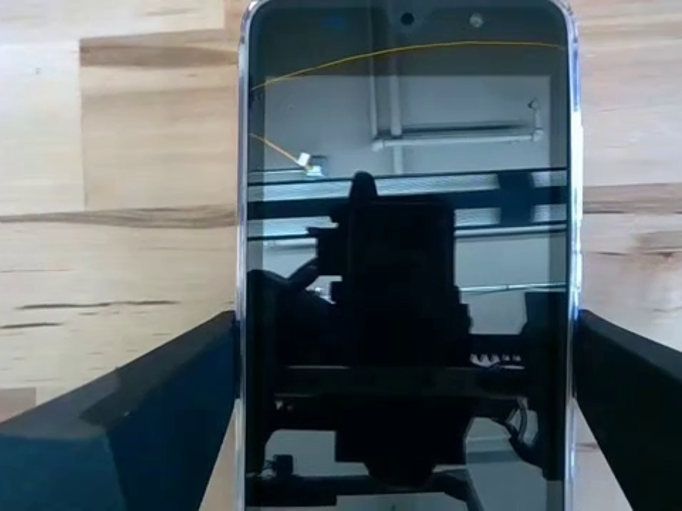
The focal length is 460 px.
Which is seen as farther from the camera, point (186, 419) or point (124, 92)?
point (124, 92)

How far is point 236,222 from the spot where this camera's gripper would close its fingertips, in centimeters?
5.0

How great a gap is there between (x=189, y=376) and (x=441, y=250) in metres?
0.058

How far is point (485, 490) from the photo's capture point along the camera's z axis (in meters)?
0.101

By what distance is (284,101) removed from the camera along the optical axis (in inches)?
4.18

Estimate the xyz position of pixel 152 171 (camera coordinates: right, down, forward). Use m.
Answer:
(-0.047, -0.021, 0.117)

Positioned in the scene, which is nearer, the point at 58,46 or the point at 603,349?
the point at 603,349

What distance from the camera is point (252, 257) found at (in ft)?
0.344

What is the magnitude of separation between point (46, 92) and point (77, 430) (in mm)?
99

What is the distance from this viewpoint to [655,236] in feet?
0.343

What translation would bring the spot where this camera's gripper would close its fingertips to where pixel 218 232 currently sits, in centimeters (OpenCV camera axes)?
(-4.6, -2.4, 0.7)

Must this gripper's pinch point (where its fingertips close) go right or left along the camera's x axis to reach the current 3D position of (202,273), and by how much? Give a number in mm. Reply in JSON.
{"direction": "left", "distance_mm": 50}

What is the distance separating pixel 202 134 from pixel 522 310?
0.088m

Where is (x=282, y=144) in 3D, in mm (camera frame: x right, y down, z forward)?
(-13, -26, 106)

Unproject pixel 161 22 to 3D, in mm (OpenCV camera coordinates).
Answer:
(-45, -59, 117)

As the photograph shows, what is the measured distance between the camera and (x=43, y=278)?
12.1 centimetres

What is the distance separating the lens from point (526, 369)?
0.100 m

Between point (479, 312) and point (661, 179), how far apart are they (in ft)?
0.179

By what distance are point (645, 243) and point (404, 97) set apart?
0.067 m

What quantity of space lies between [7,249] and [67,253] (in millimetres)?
16

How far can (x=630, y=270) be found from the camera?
10.5 cm

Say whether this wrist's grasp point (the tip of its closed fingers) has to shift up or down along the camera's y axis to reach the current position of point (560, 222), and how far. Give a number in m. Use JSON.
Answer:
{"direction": "up", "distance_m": 0.026}

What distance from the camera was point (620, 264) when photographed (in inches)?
4.15

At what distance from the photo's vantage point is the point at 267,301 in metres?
0.104
